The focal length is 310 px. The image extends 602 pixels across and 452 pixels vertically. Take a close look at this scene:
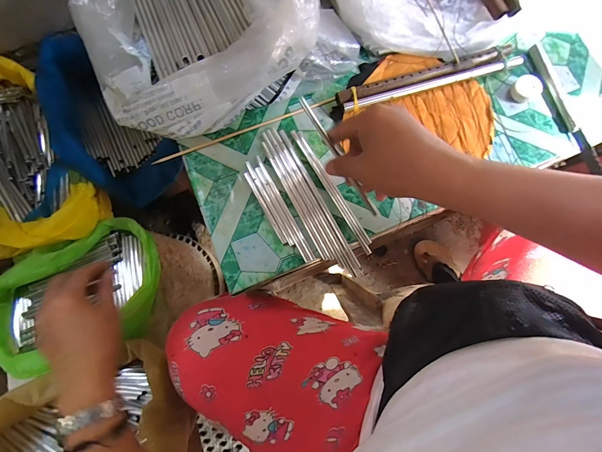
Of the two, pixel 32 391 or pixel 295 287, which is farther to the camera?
pixel 295 287

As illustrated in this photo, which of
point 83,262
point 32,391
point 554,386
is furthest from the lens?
point 83,262

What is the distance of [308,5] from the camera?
302 mm

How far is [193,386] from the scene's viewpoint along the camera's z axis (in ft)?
1.09

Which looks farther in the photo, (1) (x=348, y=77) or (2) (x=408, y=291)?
(2) (x=408, y=291)

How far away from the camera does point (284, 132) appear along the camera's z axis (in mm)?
375

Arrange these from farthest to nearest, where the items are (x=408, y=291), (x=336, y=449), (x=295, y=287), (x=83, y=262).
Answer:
(x=295, y=287) → (x=408, y=291) → (x=83, y=262) → (x=336, y=449)

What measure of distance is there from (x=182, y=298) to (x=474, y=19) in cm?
62.3

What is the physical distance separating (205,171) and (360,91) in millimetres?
208

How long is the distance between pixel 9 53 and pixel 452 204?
0.68m

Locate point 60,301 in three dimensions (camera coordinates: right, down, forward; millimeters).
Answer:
(-237, 74, 303)

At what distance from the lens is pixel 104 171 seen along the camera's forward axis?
0.49 meters

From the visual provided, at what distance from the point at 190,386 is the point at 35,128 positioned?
1.542 ft

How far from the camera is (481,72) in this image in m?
0.38

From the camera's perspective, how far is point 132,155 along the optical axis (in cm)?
51.0

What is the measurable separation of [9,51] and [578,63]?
828mm

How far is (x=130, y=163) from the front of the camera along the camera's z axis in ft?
1.67

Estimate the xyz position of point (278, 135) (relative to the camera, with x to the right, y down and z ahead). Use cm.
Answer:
(-2.7, -10.9, 37.3)

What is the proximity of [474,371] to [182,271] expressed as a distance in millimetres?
510

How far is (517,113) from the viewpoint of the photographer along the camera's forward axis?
0.39 metres

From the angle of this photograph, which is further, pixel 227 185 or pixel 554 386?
pixel 227 185

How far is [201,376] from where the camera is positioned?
33.0cm

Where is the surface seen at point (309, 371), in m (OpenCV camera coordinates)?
(0.009, 0.168, 0.355)
